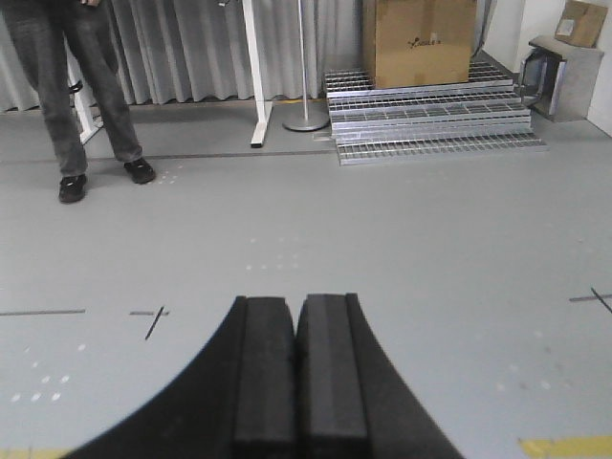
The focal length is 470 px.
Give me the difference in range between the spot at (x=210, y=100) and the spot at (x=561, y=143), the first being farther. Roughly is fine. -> 88 centimeters
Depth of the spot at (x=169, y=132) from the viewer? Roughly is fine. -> 274 centimeters
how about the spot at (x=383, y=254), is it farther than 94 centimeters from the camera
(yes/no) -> yes
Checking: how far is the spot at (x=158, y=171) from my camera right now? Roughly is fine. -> 230 centimeters
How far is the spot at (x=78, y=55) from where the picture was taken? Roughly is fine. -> 190 centimeters
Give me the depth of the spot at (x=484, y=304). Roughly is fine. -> 137 centimeters
